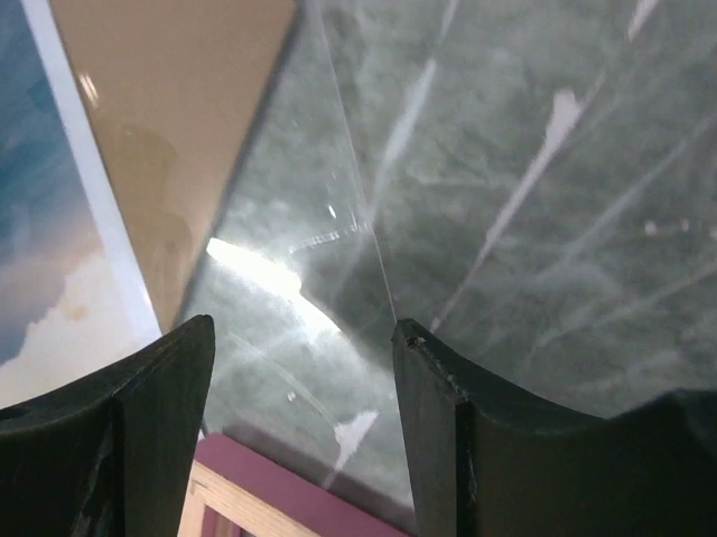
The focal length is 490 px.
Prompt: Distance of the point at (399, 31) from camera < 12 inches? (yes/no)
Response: Yes.

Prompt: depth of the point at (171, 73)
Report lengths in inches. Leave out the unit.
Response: 7.0

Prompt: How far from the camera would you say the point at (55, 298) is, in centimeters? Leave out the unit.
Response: 23.2

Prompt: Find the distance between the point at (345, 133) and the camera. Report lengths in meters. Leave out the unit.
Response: 0.155

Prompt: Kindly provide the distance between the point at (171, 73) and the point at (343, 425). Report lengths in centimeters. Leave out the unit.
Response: 14.6

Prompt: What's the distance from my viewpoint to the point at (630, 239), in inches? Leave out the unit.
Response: 5.0

